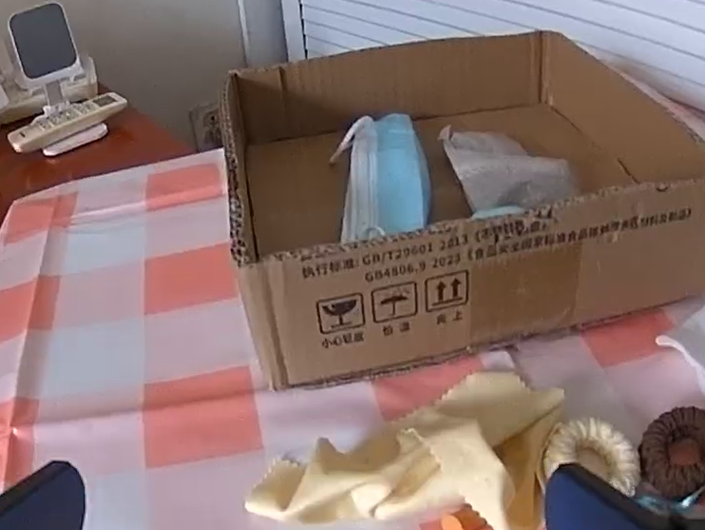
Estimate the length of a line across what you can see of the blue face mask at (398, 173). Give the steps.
True span ≈ 4.6 cm
Edge pixels: (348, 180), (427, 170)
Span in pixels = √((427 - 348)² + (180 - 170)²) = 80 px
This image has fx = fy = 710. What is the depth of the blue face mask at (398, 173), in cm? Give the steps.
Depth = focal length × true span / span in pixels = 710 × 4.6 / 80 = 40.8 cm
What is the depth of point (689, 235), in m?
0.317
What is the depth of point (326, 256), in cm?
29.0
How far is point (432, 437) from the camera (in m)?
0.268
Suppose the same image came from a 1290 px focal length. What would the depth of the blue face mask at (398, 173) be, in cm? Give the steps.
Depth = focal length × true span / span in pixels = 1290 × 4.6 / 80 = 74.2 cm
